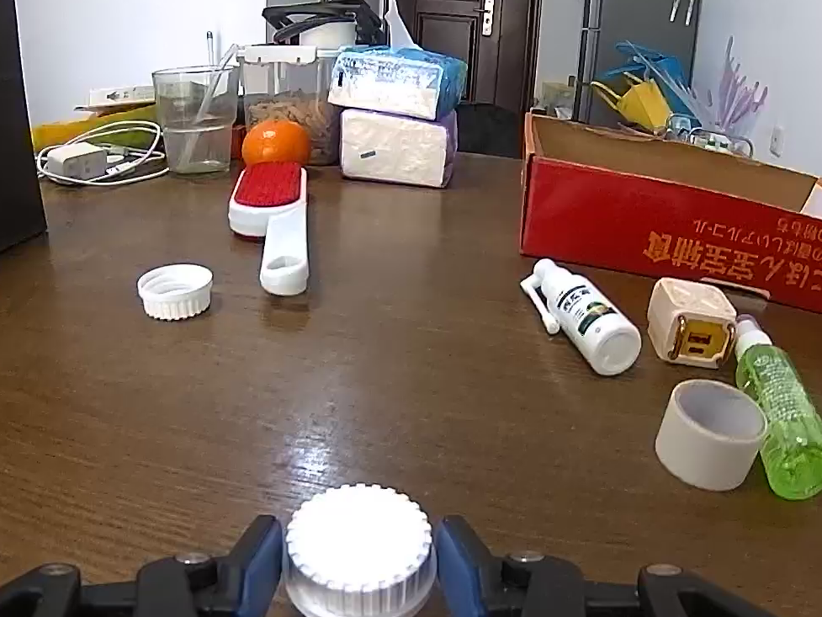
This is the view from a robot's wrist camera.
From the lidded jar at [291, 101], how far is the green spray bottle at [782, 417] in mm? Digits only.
535
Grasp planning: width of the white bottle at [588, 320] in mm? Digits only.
30
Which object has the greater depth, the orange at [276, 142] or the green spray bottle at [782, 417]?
orange
